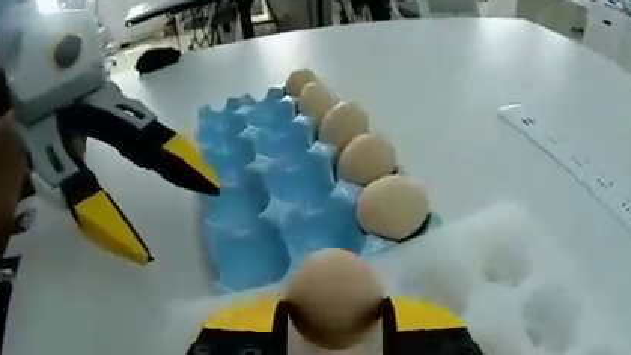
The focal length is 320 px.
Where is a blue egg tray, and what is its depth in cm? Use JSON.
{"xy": [283, 208], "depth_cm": 20.0}
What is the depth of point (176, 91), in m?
0.45
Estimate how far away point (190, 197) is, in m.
0.26
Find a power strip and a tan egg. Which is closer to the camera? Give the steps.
Power strip: pixel (544, 131), depth ≈ 32.5 cm
Tan egg: pixel (393, 203), depth ≈ 18.4 cm
Comparison: 18.4 < 32.5
Answer: tan egg
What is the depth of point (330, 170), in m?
0.23
